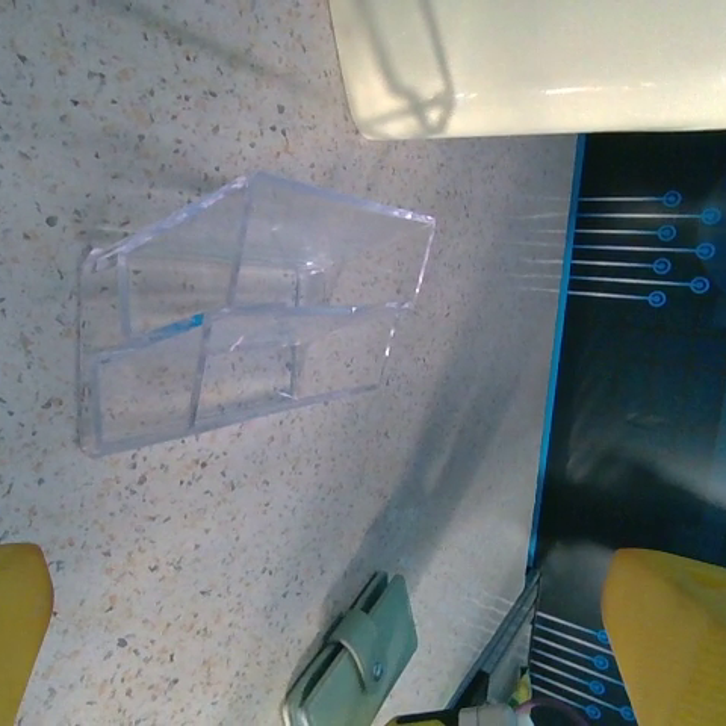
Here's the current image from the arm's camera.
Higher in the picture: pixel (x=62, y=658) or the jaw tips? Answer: the jaw tips
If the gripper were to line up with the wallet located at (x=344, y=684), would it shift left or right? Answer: right
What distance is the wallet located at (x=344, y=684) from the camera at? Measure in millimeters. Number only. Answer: 321
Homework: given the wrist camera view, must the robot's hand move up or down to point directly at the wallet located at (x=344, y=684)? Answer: down
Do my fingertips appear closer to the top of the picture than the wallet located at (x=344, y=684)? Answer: yes
